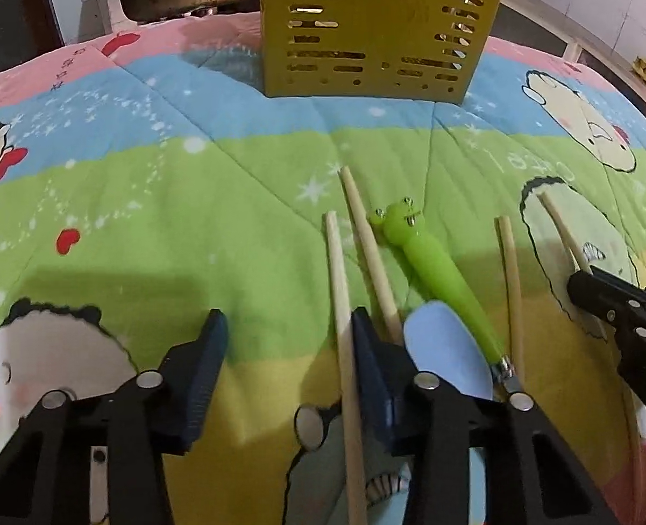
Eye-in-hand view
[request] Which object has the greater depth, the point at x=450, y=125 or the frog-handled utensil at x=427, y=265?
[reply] the point at x=450, y=125
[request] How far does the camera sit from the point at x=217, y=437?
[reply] 9.8cm
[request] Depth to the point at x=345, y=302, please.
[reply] 12.6cm
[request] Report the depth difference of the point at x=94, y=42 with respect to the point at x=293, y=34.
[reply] 6.1cm
